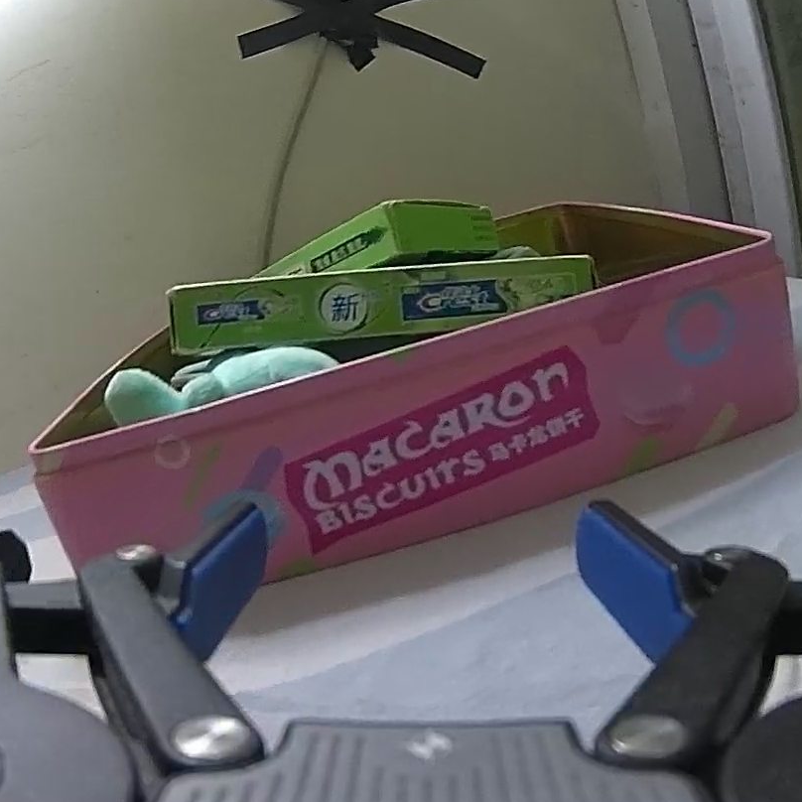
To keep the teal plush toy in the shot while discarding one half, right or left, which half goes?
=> right
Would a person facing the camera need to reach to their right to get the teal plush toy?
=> yes
